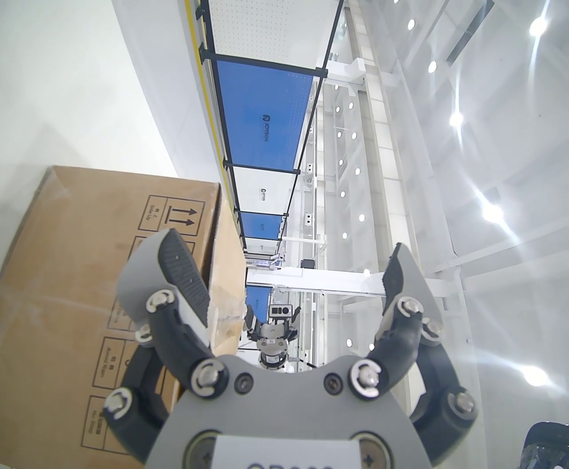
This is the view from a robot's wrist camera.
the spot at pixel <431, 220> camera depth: 469.8 centimeters
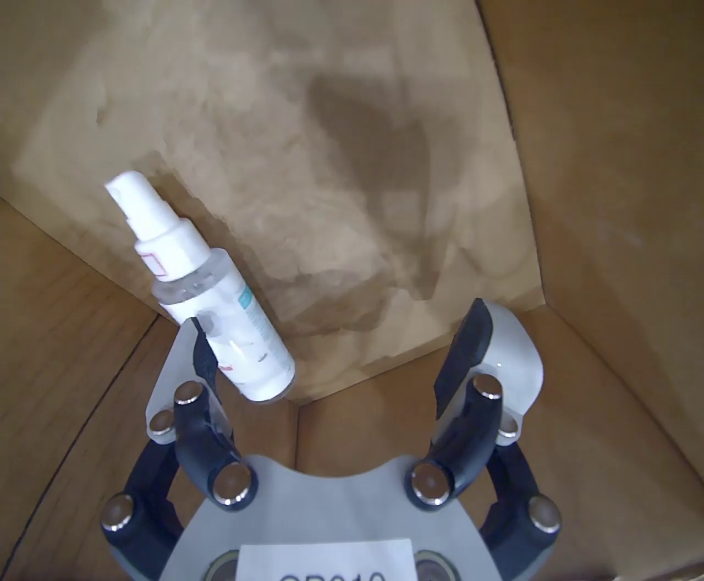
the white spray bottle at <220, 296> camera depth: 12.2 centimeters
